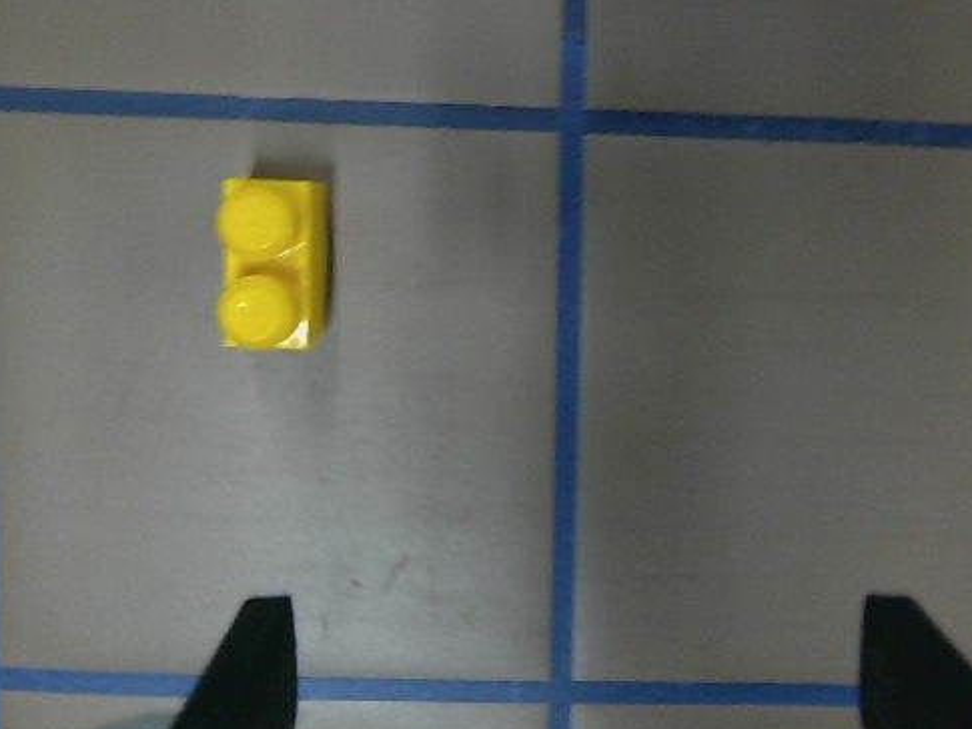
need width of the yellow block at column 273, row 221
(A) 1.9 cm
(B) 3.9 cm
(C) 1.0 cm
(B)
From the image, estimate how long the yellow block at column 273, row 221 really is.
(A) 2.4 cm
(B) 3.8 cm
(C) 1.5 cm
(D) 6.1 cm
(D)
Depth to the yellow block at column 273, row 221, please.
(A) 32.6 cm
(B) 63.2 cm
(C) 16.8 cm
(A)
